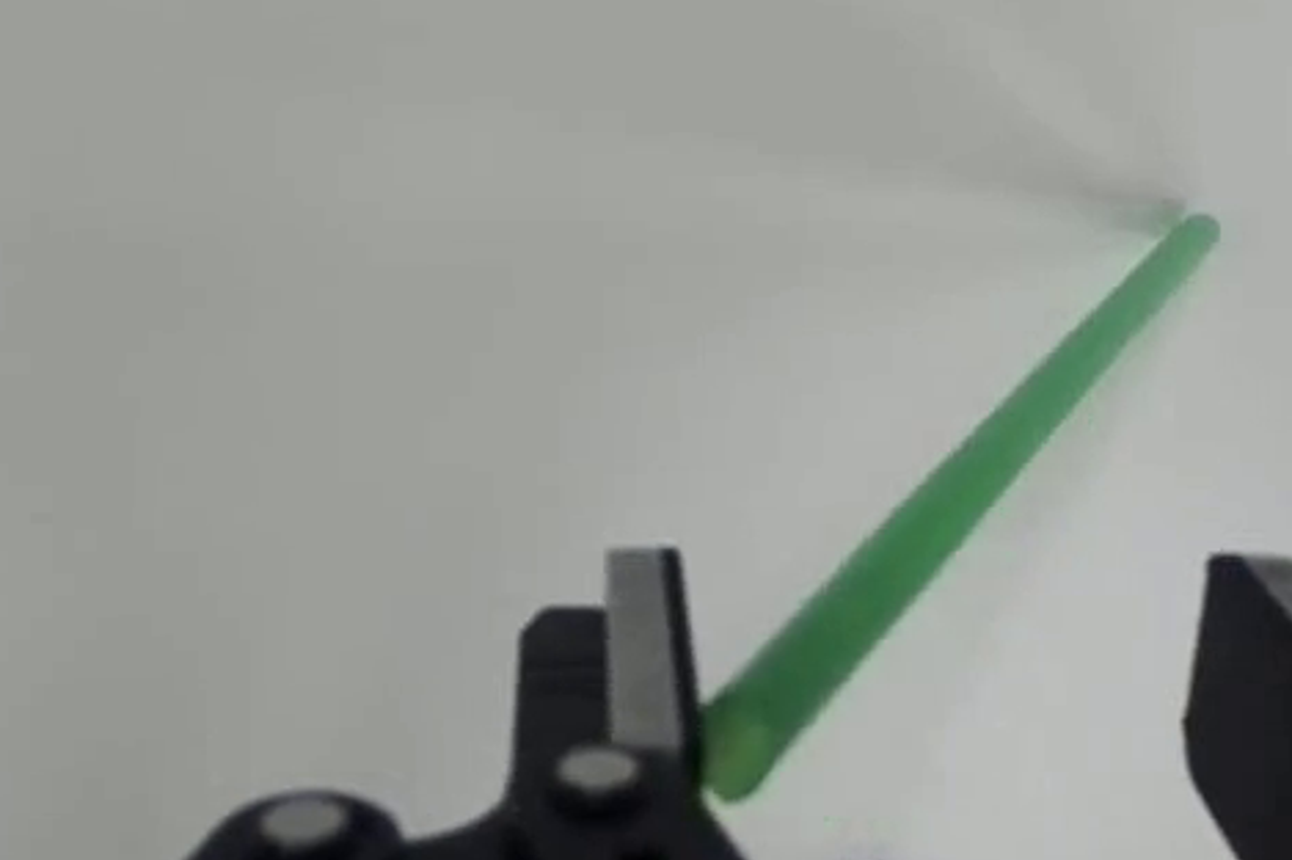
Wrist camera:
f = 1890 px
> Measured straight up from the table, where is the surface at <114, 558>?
0.0 centimetres
